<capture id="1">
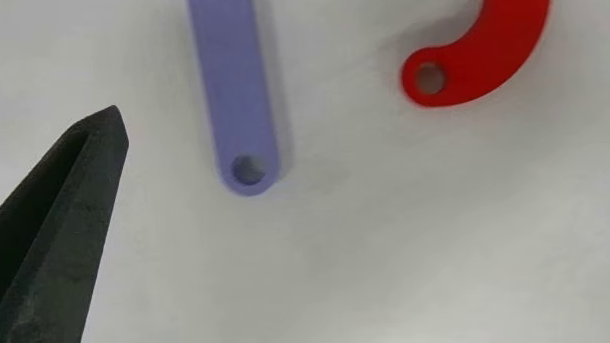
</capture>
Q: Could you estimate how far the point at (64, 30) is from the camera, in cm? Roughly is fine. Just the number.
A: 20
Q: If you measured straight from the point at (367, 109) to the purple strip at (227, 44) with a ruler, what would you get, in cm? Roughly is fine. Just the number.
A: 5
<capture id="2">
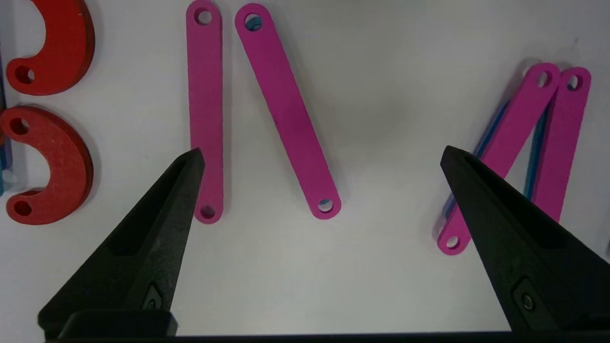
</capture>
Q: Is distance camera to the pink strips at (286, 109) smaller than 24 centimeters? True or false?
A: True.
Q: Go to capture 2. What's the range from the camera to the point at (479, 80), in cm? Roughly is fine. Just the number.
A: 19
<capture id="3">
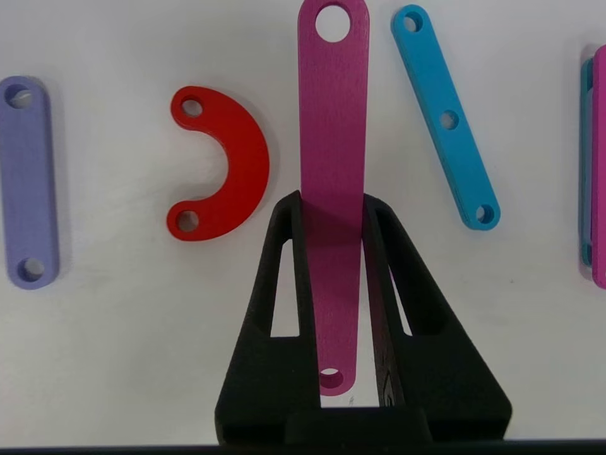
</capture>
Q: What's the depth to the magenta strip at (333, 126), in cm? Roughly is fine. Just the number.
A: 11
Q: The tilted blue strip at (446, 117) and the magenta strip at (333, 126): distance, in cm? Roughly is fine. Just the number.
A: 12
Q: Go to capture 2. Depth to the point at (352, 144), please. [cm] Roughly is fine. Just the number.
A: 19
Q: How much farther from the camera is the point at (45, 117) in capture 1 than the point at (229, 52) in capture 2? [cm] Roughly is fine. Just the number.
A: 3
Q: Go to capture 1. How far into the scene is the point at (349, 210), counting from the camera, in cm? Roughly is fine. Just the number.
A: 20
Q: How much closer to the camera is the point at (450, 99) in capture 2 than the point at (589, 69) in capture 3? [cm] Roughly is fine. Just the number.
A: 3
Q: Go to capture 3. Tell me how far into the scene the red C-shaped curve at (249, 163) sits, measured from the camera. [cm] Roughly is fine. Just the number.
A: 19
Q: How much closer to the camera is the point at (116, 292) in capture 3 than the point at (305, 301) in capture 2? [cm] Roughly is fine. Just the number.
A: 4
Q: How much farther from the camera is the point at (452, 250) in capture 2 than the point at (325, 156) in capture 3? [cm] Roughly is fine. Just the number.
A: 9
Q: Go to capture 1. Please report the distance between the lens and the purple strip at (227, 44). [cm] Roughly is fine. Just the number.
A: 19
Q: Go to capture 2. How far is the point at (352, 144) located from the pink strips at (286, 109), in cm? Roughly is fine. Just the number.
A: 5
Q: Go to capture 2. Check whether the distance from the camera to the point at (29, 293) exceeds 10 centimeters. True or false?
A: True.
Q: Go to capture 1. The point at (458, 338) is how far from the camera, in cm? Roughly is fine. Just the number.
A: 20
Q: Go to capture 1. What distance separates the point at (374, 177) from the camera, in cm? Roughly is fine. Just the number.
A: 20
